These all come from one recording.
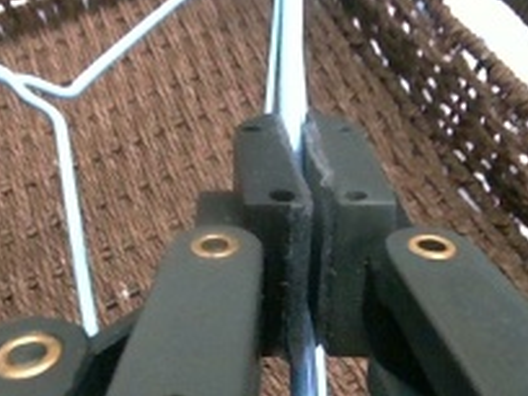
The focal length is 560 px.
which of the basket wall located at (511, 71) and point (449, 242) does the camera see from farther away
The basket wall located at (511, 71)
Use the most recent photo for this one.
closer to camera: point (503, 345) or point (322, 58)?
Point (503, 345)
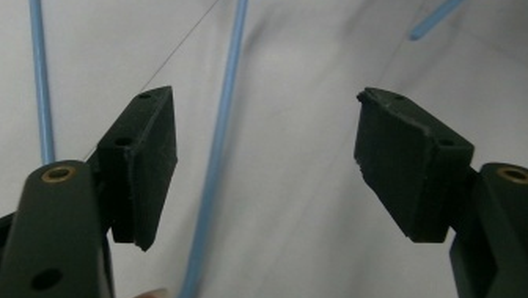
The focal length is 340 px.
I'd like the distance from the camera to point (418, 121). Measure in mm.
89 millimetres
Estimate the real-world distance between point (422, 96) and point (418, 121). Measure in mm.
94 millimetres
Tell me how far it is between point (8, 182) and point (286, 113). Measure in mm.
124 millimetres
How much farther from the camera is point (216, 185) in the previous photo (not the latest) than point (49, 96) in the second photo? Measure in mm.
121 millimetres
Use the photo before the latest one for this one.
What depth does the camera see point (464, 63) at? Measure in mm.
257 millimetres
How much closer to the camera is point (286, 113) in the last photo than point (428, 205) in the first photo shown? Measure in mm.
112 millimetres
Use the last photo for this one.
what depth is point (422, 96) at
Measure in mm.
172 millimetres
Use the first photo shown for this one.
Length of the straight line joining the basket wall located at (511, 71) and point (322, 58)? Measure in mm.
108 millimetres
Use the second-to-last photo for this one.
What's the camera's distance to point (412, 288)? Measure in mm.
72 millimetres
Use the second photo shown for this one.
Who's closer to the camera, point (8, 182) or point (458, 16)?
Point (8, 182)
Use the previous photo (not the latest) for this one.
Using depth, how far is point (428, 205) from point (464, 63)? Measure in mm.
68 millimetres
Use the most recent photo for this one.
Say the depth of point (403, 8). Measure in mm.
187 millimetres
